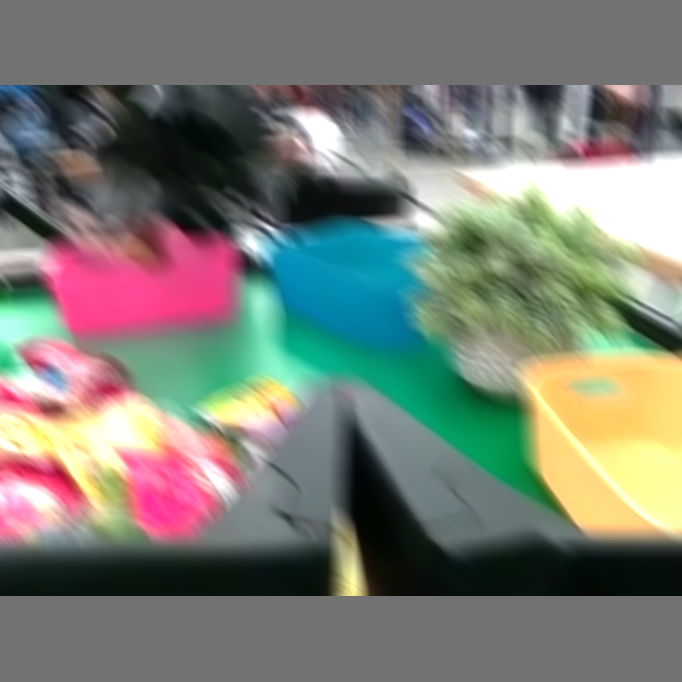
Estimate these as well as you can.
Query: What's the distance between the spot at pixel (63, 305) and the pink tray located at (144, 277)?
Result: 88 mm.
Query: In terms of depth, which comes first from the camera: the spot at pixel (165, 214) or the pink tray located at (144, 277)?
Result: The spot at pixel (165, 214).
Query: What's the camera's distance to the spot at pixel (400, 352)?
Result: 545 mm.
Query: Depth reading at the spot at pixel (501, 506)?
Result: 67 mm.
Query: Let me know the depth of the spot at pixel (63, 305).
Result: 593 mm.
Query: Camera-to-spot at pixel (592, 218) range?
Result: 436 mm.
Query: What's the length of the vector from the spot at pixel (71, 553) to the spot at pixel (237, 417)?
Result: 370 mm.
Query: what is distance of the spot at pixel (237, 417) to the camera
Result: 399 mm.
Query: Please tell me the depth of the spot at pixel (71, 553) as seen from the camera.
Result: 34 mm.
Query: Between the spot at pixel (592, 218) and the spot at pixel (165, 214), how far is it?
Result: 306 mm.
